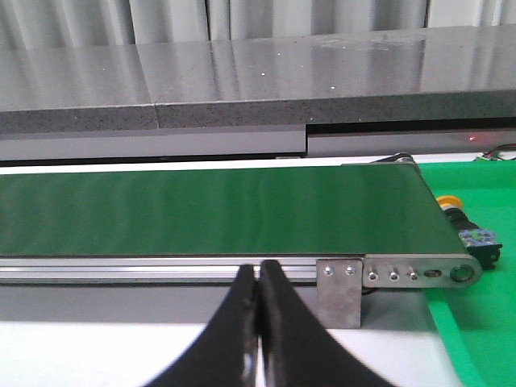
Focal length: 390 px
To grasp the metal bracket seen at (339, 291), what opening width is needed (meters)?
0.03 m
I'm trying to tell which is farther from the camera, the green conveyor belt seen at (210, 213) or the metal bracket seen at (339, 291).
the green conveyor belt
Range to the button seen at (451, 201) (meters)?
0.39 m
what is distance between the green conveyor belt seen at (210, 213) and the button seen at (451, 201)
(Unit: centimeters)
24 cm
